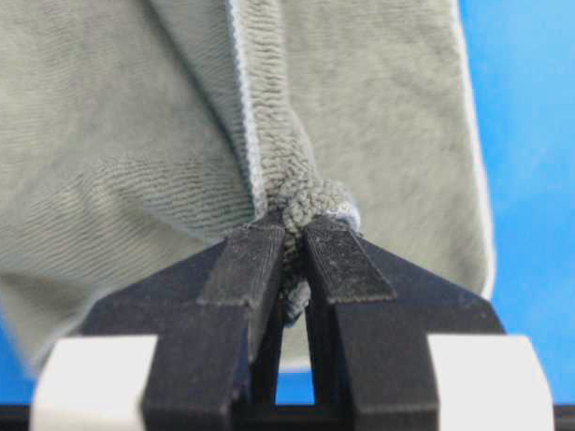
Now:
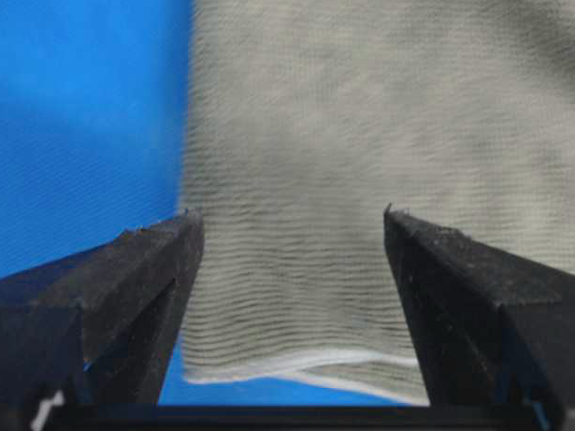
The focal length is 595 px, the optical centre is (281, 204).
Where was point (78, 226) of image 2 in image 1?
out of view
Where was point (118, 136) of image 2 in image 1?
out of view
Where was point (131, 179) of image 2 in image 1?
out of view
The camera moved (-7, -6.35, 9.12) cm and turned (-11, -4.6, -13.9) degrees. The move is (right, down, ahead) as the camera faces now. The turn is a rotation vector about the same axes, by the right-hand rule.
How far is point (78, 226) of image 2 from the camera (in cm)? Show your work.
Match in image 1: out of view, so can't triangulate
Estimated depth ≈ 20.4 cm
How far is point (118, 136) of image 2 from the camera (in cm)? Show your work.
Match in image 1: out of view, so can't triangulate
Estimated depth ≈ 20.1 cm
